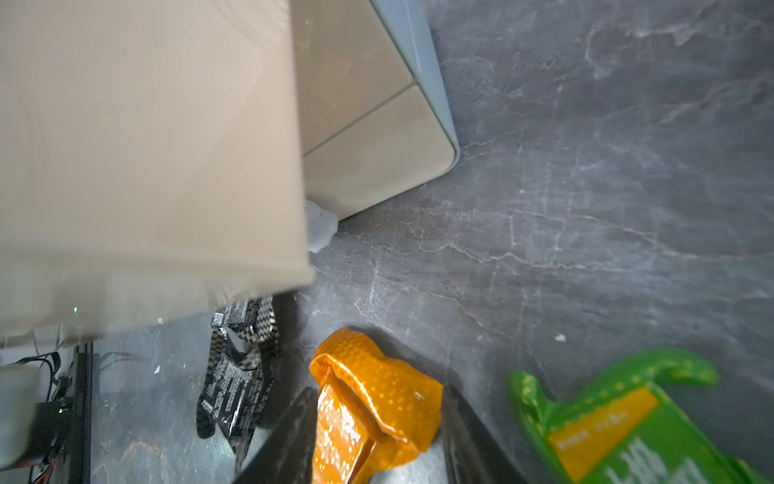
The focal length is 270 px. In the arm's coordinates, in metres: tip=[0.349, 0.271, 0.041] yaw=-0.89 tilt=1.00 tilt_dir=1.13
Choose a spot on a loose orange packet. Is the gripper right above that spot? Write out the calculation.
Loose orange packet: at (372, 412)
Spot straight below the gripper: (406, 391)
Gap right in the image ≈ -0.014 m
Gap up in the image ≈ -0.008 m
Image right, in the arm's axes = (cos(yaw), sin(yaw)) = (cos(-0.89), sin(-0.89)) = (0.629, -0.777)
Image up, in the arm's axes = (-sin(yaw), cos(yaw)) = (0.777, 0.629)
Move = gap right × image right + gap up × image up = -0.014 × (0.629, -0.777) + (-0.008) × (0.777, 0.629) = (-0.015, 0.006) m
Target = tip + move = (0.349, 0.271) + (-0.015, 0.006) = (0.334, 0.277) m
Length of the move = √((-0.015)² + 0.006²) = 0.016 m
Lined up (within 0.02 m)? 0.016 < 0.02, so yes
